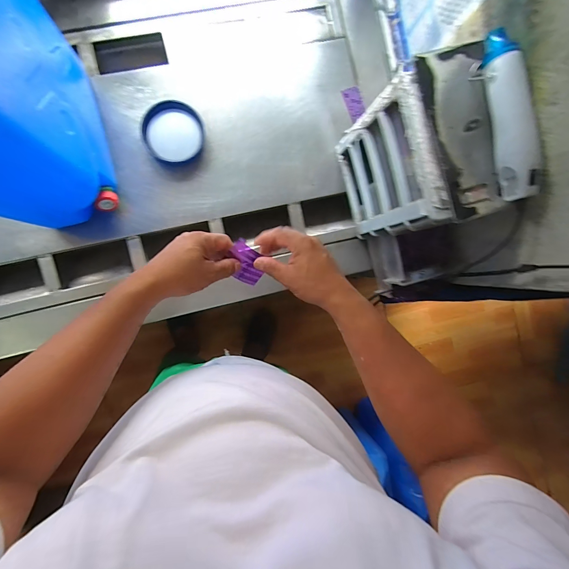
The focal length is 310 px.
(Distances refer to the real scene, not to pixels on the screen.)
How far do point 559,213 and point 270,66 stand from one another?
0.579 m

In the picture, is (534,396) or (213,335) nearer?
(213,335)

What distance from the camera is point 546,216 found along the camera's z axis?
0.451 meters

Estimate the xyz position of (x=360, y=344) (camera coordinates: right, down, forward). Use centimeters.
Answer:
(8.6, 6.9, 36.2)

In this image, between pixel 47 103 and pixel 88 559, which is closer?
pixel 88 559

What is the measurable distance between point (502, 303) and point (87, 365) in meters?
1.502

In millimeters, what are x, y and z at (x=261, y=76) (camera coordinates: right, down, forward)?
(-51, -437, 644)

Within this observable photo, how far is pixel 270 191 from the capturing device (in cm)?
65.4

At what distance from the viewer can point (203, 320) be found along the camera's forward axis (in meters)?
1.169

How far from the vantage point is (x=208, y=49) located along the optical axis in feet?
2.026

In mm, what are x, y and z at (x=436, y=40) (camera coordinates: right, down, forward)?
(276, -448, 581)

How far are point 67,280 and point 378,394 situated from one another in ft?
2.045

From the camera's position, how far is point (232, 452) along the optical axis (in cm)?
24.6

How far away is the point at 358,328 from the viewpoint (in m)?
0.359

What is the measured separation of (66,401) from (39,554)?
14.0 centimetres

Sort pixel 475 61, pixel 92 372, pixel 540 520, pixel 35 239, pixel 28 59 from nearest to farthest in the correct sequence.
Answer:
1. pixel 540 520
2. pixel 92 372
3. pixel 28 59
4. pixel 475 61
5. pixel 35 239

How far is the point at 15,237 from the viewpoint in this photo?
57.3cm

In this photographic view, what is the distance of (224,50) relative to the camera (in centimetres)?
62.4

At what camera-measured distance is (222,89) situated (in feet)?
2.059

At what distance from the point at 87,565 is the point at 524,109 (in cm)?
60.8

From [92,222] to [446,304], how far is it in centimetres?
125.2

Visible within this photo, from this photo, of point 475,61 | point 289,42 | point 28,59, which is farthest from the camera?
point 289,42

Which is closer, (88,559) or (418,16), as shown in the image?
(88,559)
